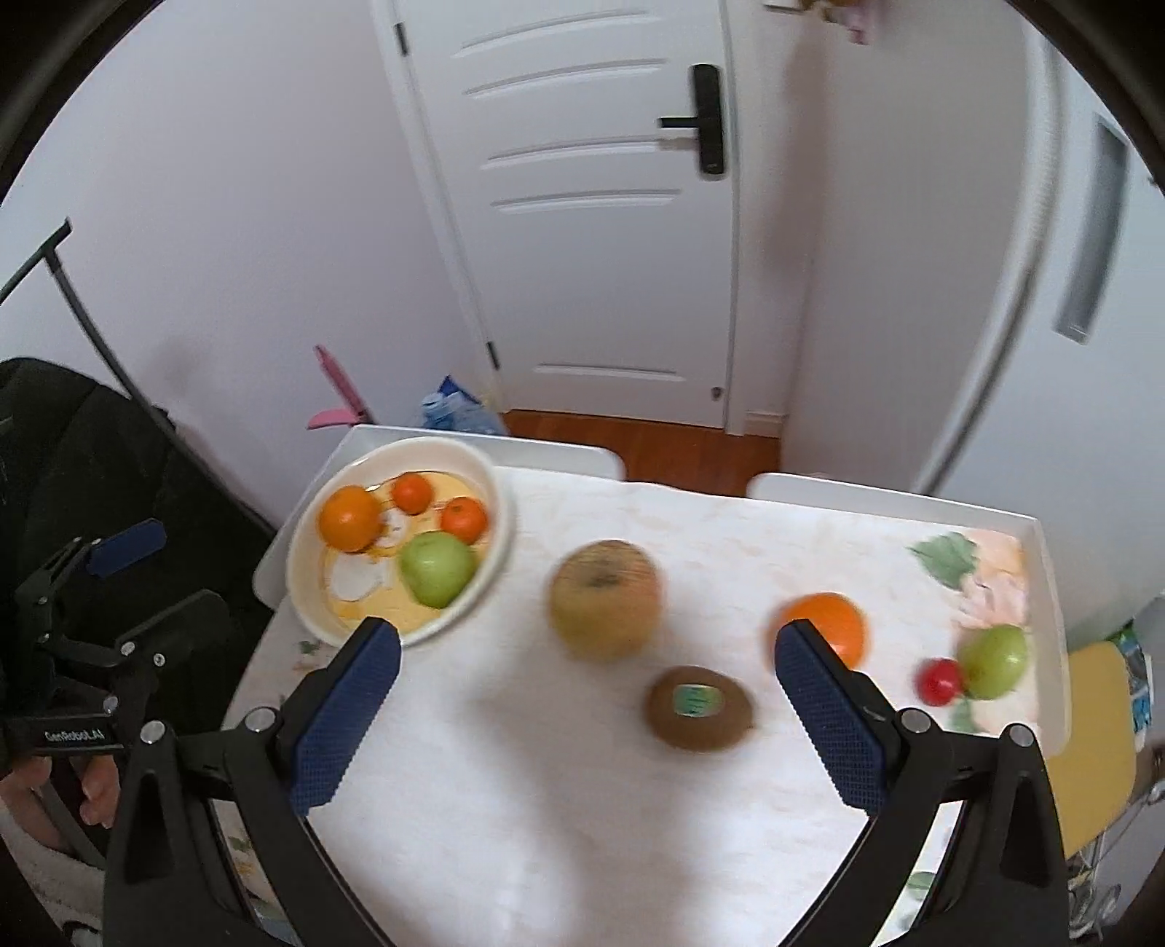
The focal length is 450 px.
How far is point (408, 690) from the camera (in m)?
0.27
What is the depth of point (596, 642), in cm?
23.7
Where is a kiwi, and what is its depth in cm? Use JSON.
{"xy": [700, 707], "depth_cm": 21.1}
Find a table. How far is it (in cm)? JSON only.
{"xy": [838, 485], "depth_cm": 28.6}
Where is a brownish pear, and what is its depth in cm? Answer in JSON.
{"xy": [605, 602], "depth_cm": 23.5}
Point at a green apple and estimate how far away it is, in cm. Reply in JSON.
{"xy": [437, 569], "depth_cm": 27.5}
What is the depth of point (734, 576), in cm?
29.4
